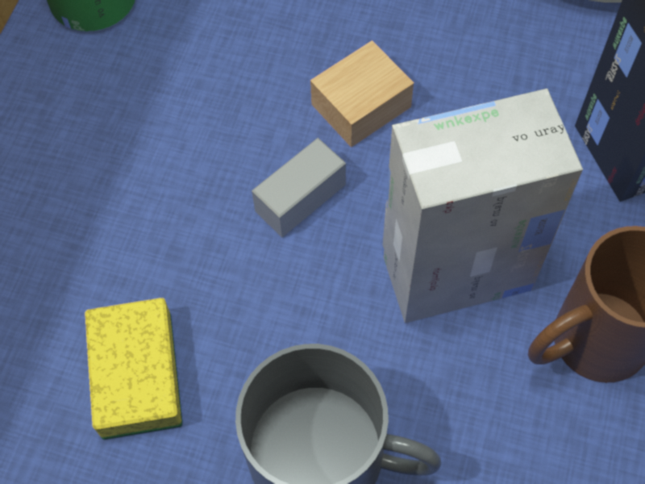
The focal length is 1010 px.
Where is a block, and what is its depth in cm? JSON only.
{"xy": [361, 93], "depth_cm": 76.8}
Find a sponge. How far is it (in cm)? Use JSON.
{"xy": [132, 369], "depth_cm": 67.8}
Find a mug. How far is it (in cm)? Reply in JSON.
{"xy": [599, 328], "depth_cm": 63.0}
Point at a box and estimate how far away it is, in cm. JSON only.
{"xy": [475, 202], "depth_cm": 57.6}
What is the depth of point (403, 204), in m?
0.615
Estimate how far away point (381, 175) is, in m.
0.775
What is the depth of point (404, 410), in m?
0.692
